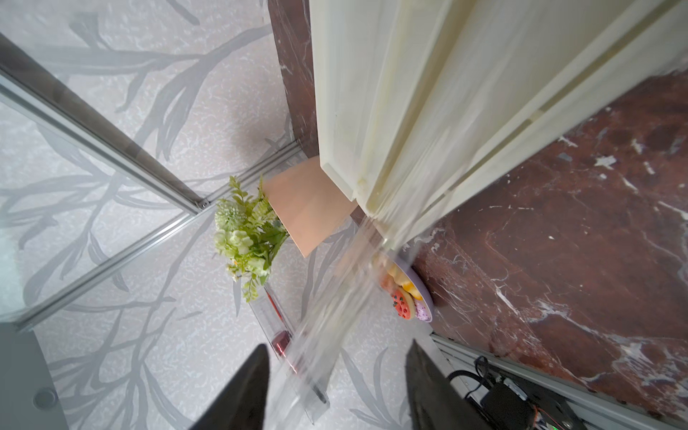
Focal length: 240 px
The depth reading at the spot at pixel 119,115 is 44.7 cm.
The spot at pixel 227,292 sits 74.8 cm from the camera.
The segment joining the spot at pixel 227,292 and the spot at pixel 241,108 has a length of 50.3 cm.
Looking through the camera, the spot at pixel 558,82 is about 9.5 cm away.
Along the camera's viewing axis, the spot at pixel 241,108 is 60.1 cm out.
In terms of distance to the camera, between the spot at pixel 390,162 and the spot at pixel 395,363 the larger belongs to the spot at pixel 395,363.
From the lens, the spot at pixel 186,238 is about 78.2 cm away.
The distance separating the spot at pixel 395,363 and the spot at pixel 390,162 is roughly 67.3 cm.
